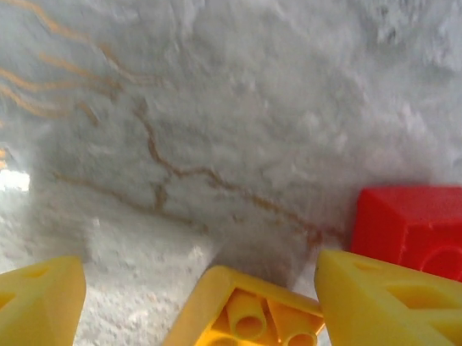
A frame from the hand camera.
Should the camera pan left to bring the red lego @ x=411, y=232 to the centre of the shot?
No.

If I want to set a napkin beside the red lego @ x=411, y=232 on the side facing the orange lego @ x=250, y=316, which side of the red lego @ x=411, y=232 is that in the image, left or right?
Left.

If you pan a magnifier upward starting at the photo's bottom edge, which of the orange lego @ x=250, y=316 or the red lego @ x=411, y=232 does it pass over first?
The orange lego.

